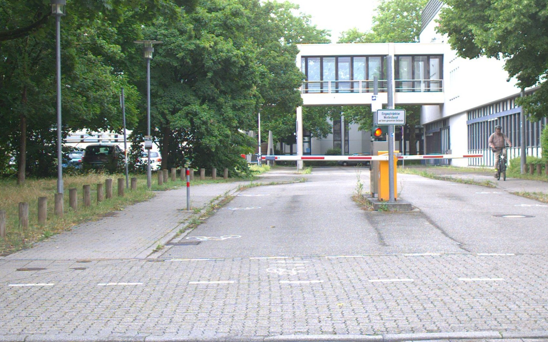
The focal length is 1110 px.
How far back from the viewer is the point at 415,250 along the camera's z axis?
15.4 metres

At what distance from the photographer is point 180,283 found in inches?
494

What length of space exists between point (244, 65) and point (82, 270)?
29476 mm

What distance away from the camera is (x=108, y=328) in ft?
32.1

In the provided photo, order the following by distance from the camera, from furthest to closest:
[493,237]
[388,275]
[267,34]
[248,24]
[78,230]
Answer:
[267,34], [248,24], [78,230], [493,237], [388,275]

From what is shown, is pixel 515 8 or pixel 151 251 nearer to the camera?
pixel 151 251

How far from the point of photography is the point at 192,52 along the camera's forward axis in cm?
4154

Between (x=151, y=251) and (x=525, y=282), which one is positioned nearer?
(x=525, y=282)

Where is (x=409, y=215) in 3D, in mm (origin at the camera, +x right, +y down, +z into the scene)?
(2594, 847, 21377)

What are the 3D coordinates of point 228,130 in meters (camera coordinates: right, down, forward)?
(-1.76, -1.56, 42.87)

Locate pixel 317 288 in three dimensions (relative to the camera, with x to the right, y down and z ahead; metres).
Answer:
(0.48, 1.27, 12.04)

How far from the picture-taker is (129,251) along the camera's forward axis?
15894mm

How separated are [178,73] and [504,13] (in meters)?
13.9

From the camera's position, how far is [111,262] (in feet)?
47.8

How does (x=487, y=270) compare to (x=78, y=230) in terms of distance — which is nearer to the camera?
(x=487, y=270)

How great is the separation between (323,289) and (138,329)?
9.14 ft

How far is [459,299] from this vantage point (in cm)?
1122

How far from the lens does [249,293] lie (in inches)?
462

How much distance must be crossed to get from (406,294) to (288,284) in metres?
1.42

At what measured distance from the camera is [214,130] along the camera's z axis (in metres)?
42.3

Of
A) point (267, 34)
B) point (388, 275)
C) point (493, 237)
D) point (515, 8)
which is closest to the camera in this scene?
point (388, 275)

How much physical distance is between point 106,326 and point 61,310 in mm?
1038

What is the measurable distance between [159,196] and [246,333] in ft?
62.9
